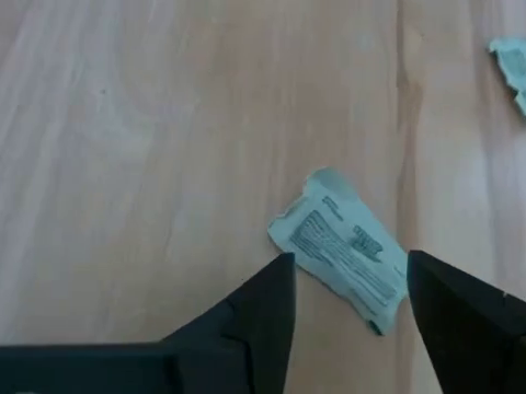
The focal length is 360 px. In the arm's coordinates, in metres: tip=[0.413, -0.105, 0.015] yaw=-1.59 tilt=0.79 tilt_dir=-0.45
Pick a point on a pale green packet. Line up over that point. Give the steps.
Pale green packet: at (327, 229)
Spot straight below the gripper: (329, 269)
Gap right in the picture ≈ -0.002 m
Gap up in the picture ≈ 0.014 m
Picture right, in the arm's axes = (cos(yaw), sin(yaw)) = (cos(-1.59), sin(-1.59)) = (-0.019, -1.000)
Picture up, in the arm's axes = (-sin(yaw), cos(yaw)) = (1.000, -0.019)
Move = gap right × picture right + gap up × picture up = -0.002 × (-0.019, -1.000) + 0.014 × (1.000, -0.019) = (0.014, 0.002) m
Target = tip + move = (0.413, -0.105) + (0.014, 0.002) = (0.427, -0.103) m
Distance to move = √(0.014² + 0.002²) = 0.014 m
Lined up to begin with (within 0.02 m)? 0.014 < 0.02, so yes
